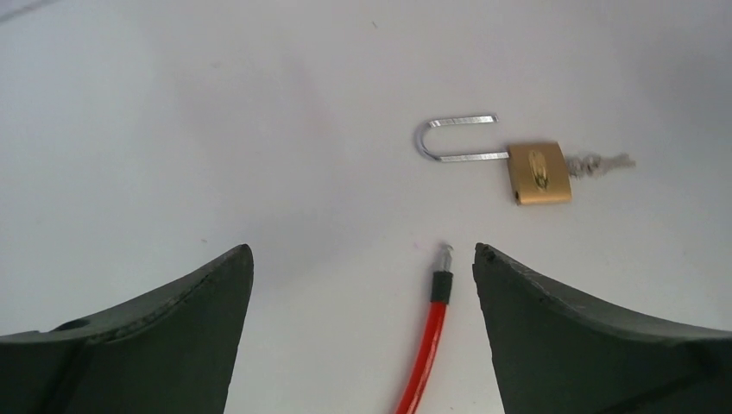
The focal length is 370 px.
Which of the point at (25, 340) or the point at (283, 101) is the shorter distance from the camera? Use a full sentence.
Answer: Of the two, the point at (25, 340) and the point at (283, 101), the one nearest the camera is the point at (25, 340).
How far from the camera would you say the point at (534, 178) is? [meters] Use a full sentence.
Answer: Relative to the camera, the point at (534, 178) sits at a depth of 0.322 m.
What's the range from the camera to the point at (123, 295)? [meters] Use a full sentence.
Answer: Seen from the camera, the point at (123, 295) lies at a depth of 0.318 m.
Work out which of the point at (706, 46) and the point at (386, 252) is closer to the camera. Use a full sentence.
Answer: Out of the point at (706, 46) and the point at (386, 252), closest to the camera is the point at (386, 252).
Find the distance between the point at (25, 340) and the point at (386, 252). [meters] Use a full sentence.
Answer: The segment joining the point at (25, 340) and the point at (386, 252) has a length of 0.278 m.
